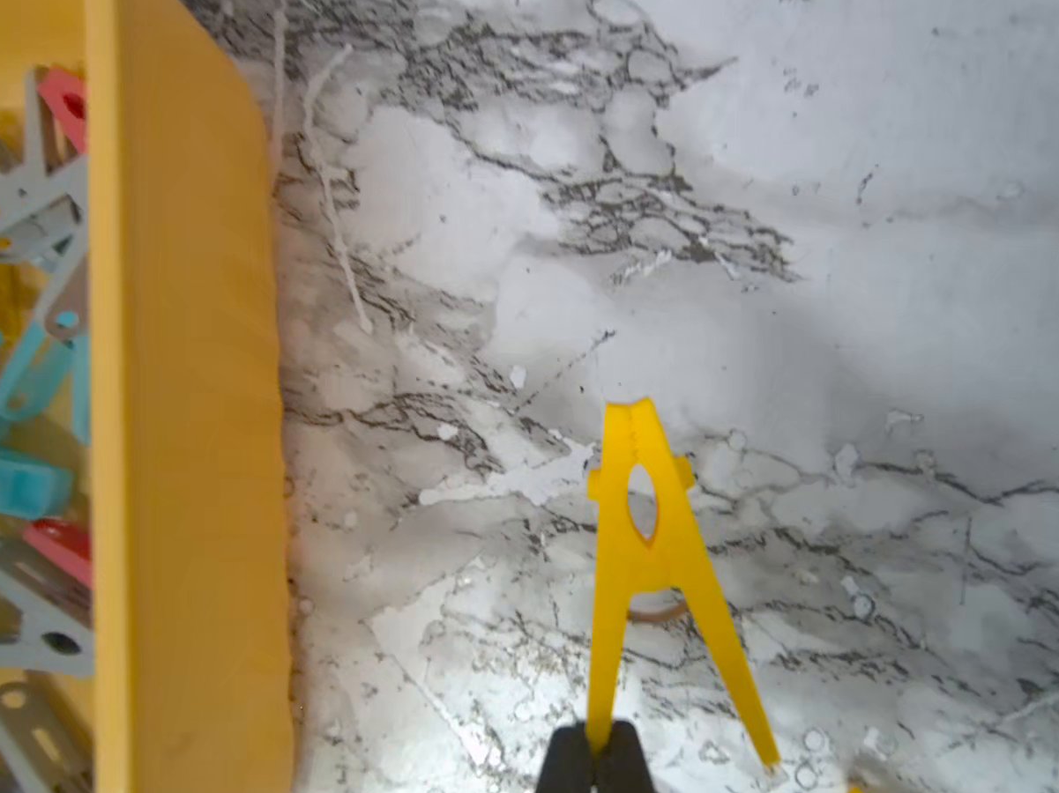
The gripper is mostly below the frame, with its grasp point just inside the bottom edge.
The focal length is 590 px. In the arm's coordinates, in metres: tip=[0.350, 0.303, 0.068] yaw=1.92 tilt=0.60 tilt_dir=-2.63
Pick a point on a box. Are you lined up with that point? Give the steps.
Box: pixel (188, 462)
Where the gripper would land if lowered vertically: (618, 673)
Error right in the picture ≈ -0.080 m
Error up in the picture ≈ 0.046 m
Picture right, in the arm's axes = (cos(yaw), sin(yaw)) = (cos(1.92), sin(1.92)) = (-0.342, 0.940)
Picture up, in the arm's axes = (-sin(yaw), cos(yaw)) = (-0.940, -0.342)
Move = error right * picture right + error up * picture up = -0.080 * (-0.342, 0.940) + 0.046 * (-0.940, -0.342) = (-0.016, -0.091) m
Goal = tip + move = (0.350, 0.303) + (-0.016, -0.091) = (0.334, 0.212) m
Length of the move = sqrt((-0.016)^2 + (-0.091)^2) = 0.092 m
Lined up (within 0.02 m)? 0.092 >= 0.02, so no
